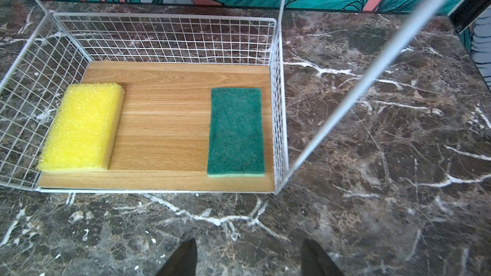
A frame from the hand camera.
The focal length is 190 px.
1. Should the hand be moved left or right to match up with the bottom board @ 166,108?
left
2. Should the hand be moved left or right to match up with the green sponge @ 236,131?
left
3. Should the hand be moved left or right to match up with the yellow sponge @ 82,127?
left
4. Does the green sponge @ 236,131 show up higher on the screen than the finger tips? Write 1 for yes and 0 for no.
1
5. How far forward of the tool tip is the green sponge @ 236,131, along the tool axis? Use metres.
0.16
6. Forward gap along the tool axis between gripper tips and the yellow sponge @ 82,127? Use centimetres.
16
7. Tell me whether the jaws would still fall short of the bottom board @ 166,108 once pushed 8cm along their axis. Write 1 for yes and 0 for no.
1
